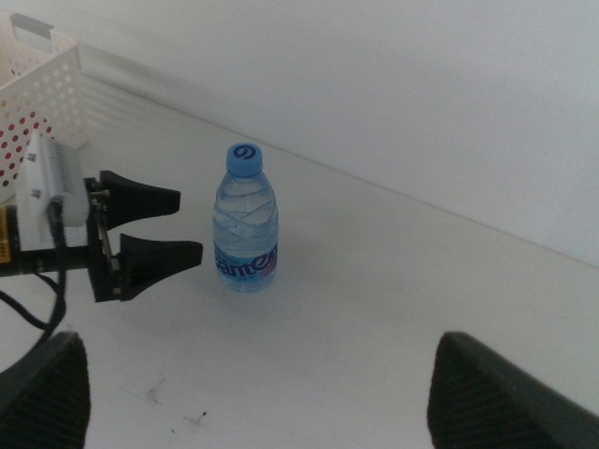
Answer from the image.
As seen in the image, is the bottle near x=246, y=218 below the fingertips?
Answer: no
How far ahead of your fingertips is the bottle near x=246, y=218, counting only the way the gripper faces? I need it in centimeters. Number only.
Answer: 38.2
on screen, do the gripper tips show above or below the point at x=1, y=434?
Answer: above
